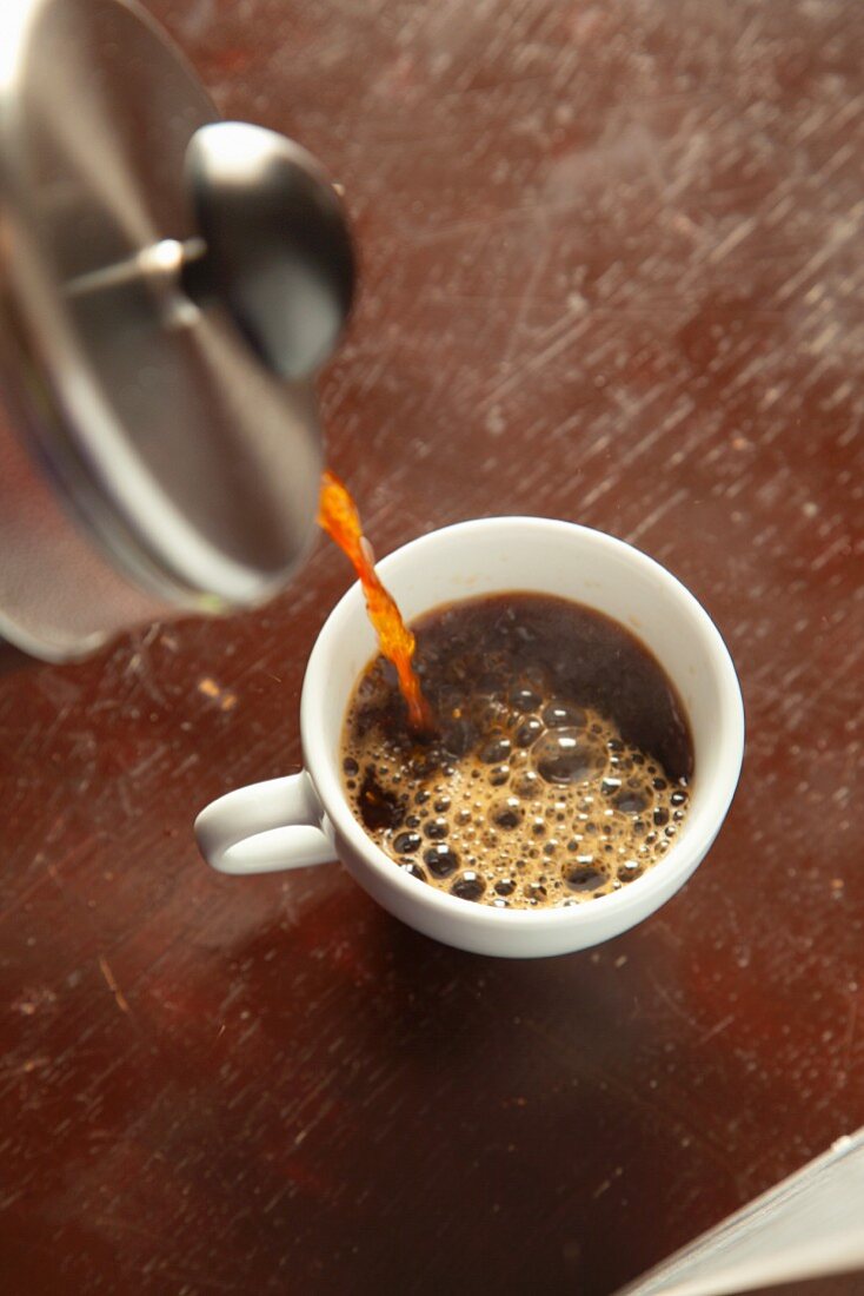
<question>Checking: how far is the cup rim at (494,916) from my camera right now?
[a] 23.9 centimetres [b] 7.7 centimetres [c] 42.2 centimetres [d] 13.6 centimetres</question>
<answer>c</answer>
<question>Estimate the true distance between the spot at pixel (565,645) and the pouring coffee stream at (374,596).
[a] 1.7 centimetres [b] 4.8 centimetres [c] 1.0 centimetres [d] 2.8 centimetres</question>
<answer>b</answer>
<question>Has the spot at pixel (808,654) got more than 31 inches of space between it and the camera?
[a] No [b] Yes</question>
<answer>a</answer>
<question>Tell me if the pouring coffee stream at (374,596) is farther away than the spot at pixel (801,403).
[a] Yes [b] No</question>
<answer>b</answer>
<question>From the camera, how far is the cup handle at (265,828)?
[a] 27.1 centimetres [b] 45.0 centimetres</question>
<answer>b</answer>
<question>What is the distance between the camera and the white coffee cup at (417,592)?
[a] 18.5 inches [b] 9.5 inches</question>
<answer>a</answer>
